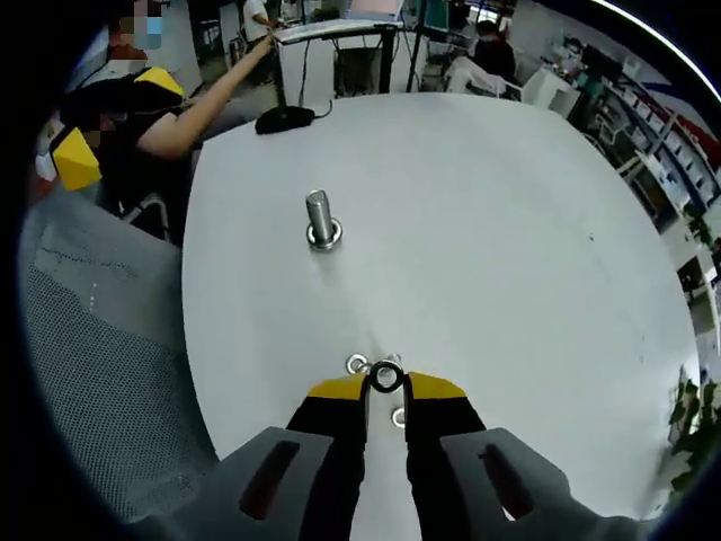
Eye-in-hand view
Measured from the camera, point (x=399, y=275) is 234mm away.
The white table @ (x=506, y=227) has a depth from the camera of 275mm.
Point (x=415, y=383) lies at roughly 94mm from the camera.
